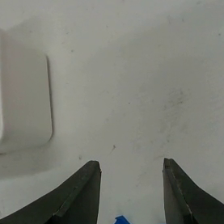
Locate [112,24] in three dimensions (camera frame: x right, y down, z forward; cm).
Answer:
(0.0, -6.9, 25.8)

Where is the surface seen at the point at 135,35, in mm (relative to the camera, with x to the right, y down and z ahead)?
(18, -58, 244)

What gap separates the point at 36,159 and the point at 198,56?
6.37 inches

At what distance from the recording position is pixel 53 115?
27.8 centimetres

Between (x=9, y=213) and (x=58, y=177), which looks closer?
(x=58, y=177)

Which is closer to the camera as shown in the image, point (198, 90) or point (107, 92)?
point (198, 90)

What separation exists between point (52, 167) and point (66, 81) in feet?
0.241

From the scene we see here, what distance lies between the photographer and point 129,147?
9.22 inches

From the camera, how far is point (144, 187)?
0.223 m

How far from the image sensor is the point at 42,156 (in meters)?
0.279

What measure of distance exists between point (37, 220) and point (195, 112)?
15.2cm

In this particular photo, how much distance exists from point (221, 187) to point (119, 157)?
0.257 feet

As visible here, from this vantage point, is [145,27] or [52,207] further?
[145,27]

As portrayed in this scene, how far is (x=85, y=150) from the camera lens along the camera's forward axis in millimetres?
255

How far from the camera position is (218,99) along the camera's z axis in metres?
0.203

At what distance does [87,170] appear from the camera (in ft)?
0.416

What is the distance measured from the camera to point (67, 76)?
10.84 inches
